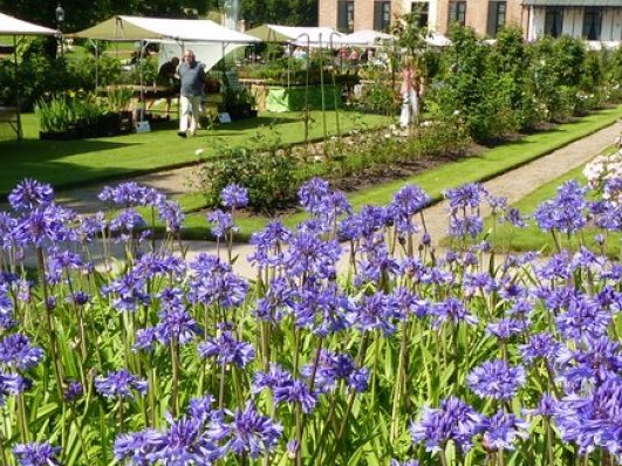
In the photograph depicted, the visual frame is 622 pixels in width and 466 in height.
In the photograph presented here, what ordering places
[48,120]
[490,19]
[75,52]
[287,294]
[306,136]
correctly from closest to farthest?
[287,294] < [306,136] < [48,120] < [75,52] < [490,19]

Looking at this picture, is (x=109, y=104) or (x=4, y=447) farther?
(x=109, y=104)

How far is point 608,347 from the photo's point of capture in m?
2.60

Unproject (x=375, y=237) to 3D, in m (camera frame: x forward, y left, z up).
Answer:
(6.10, -0.37, -0.03)

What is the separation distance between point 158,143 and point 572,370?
60.4 ft

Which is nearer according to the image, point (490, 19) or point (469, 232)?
point (469, 232)

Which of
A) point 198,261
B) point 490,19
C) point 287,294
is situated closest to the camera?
point 287,294

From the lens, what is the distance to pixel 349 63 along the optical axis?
3971 cm

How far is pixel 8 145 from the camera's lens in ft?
66.8

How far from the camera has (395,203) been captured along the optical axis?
17.7ft

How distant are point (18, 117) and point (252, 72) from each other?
18.3 m

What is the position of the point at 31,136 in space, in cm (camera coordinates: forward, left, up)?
(2245, 593, 204)

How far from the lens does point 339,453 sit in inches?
150

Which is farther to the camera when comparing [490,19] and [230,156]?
[490,19]

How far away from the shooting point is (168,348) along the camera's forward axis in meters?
4.70

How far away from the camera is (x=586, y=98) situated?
31.2m

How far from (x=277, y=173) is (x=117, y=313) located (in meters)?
7.57

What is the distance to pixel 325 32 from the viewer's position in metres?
39.7

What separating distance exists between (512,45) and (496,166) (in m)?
9.78

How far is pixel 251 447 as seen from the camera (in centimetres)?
236

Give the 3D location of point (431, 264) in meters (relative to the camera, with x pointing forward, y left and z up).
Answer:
(5.56, -0.63, -0.17)

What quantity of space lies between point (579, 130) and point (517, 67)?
82.9 inches

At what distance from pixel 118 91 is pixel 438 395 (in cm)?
2150
